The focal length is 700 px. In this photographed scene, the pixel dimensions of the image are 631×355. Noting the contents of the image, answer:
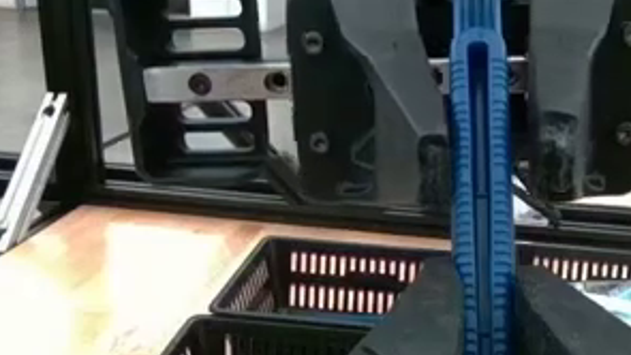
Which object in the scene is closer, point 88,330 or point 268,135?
point 268,135

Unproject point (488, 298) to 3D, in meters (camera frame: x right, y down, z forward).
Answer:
(0.024, 0.017, 0.093)

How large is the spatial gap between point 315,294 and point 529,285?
39.9 centimetres

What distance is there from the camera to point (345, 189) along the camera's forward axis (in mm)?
169

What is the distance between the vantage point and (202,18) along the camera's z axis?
19.0cm

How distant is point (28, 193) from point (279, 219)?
0.696 ft

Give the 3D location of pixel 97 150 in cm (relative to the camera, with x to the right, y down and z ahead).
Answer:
(-20.2, -2.5, 68.2)

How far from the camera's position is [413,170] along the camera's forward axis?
4.42 inches

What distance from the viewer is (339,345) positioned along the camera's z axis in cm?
37.6

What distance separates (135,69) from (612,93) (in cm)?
12.2

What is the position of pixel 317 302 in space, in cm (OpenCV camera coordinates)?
(0.3, 8.7, 48.3)

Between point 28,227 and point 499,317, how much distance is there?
1.996 ft

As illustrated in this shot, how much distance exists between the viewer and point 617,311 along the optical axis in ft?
1.265

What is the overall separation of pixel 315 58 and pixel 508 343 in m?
0.092

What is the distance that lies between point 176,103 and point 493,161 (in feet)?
0.373

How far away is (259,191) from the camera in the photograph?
2.216ft

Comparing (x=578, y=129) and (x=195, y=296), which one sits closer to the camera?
(x=578, y=129)

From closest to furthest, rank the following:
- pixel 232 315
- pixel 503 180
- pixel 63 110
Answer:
pixel 503 180, pixel 232 315, pixel 63 110

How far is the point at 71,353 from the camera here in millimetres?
454

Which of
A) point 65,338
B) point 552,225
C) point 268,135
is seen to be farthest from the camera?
point 552,225

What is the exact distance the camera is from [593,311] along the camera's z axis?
0.081 meters

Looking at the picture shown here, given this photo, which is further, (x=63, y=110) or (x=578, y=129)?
(x=63, y=110)

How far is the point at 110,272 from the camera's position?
1.830ft
